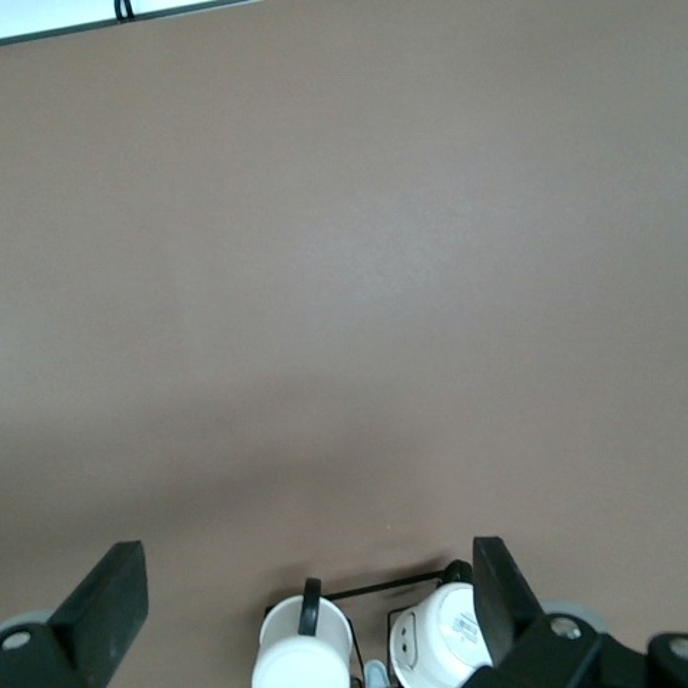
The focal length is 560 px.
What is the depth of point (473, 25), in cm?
58.2
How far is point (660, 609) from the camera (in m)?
0.645
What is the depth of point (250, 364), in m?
0.604
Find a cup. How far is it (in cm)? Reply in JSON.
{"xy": [307, 638], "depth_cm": 50.2}
